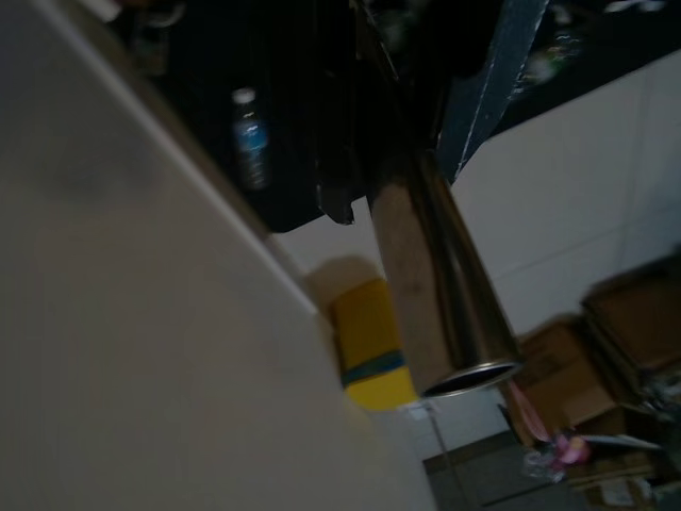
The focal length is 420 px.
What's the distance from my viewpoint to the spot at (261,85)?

59.8 centimetres

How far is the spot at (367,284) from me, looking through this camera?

97.3 centimetres

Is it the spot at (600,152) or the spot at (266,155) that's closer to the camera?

The spot at (266,155)

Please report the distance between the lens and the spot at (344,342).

92.0 centimetres

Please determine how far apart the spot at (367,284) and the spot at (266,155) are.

41.2 centimetres

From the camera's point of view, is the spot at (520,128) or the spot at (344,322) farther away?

The spot at (344,322)

